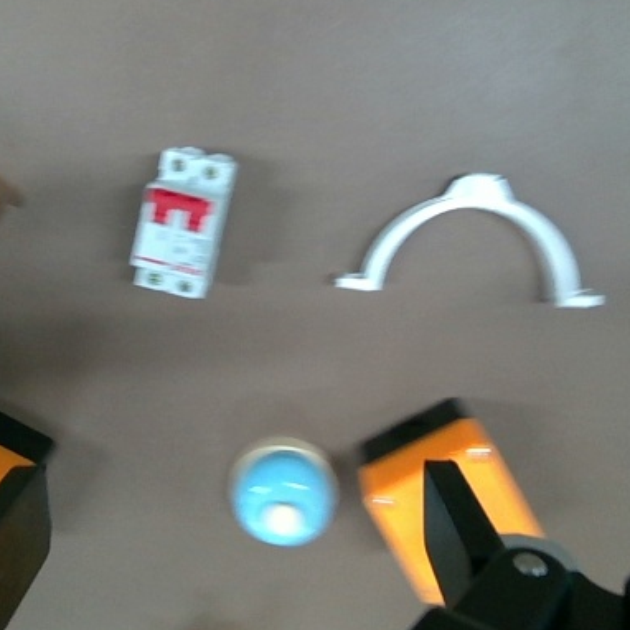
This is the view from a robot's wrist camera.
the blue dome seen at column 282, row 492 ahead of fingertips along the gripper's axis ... 20 cm
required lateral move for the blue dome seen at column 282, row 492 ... right
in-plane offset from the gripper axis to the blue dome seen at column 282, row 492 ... right: 2 cm, then down: 11 cm
